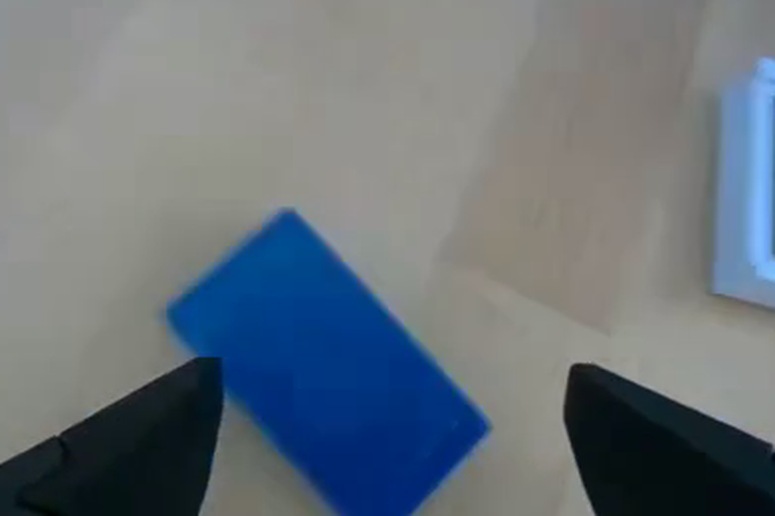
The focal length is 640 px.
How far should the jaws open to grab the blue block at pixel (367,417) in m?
0.034 metres
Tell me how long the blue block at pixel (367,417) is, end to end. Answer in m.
0.063 metres
